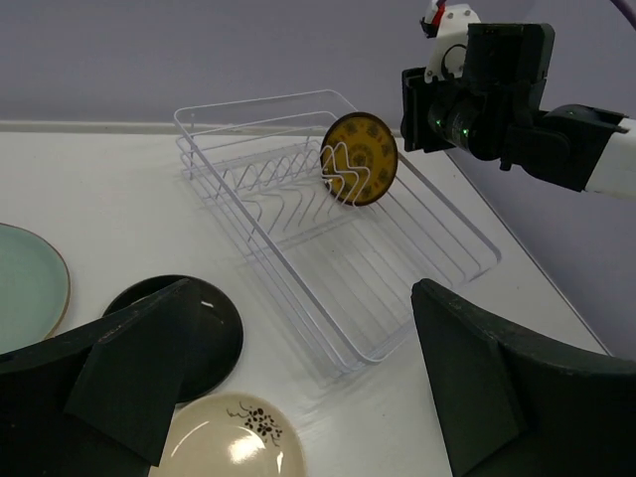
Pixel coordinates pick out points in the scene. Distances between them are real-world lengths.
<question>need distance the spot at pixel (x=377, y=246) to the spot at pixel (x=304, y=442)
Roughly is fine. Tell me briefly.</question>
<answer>Roughly 13 inches in a straight line.</answer>
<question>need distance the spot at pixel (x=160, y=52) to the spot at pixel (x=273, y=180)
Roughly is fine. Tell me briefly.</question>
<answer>Roughly 10 inches in a straight line.</answer>
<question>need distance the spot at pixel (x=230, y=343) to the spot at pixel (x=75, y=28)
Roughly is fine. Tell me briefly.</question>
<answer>Roughly 18 inches in a straight line.</answer>
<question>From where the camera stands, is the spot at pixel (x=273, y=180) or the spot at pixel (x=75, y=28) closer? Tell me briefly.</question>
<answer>The spot at pixel (x=75, y=28) is nearer.</answer>
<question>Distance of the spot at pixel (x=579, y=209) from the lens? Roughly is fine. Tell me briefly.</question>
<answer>About 29 inches from the camera.</answer>
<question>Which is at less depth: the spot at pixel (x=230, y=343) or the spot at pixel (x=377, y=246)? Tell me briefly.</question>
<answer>The spot at pixel (x=230, y=343) is closer.</answer>
